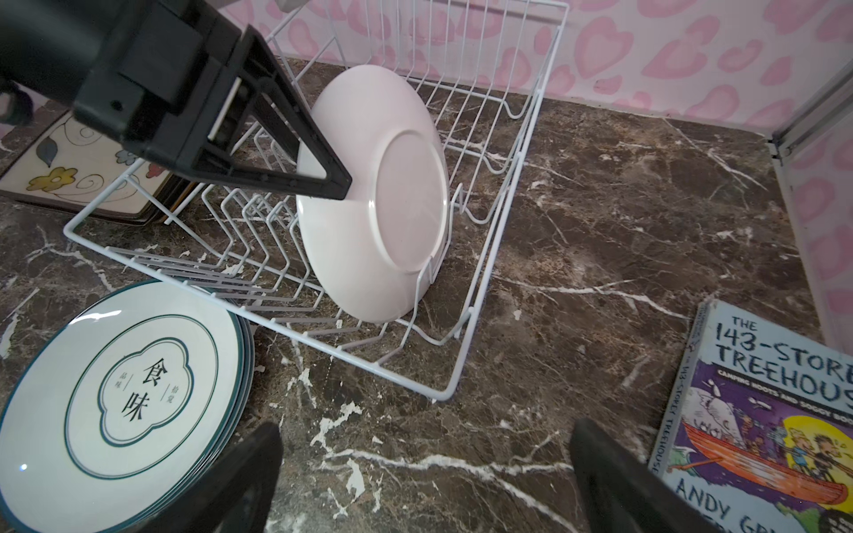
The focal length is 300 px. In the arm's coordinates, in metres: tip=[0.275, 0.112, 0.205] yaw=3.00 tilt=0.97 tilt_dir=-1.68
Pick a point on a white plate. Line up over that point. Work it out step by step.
White plate: at (369, 193)
Where the gripper would land: (431, 439)
Gap right in the picture: about -0.038 m
Gap up in the picture: about 0.141 m
Picture right, in the arm's axes = (cos(yaw), sin(yaw)) = (cos(3.00), sin(3.00)) = (-0.990, 0.141)
Picture up, in the arm's axes = (-sin(yaw), cos(yaw)) = (-0.141, -0.990)
Move = gap right * picture right + gap up * picture up = -0.038 * (-0.990, 0.141) + 0.141 * (-0.141, -0.990) = (0.018, -0.145) m
Goal = tip + move = (0.275, 0.112) + (0.018, -0.145) = (0.293, -0.033) m
Distance to move = sqrt(0.018^2 + (-0.145)^2) = 0.146 m
Lined up to begin with (within 0.02 m)? 0.146 >= 0.02, so no
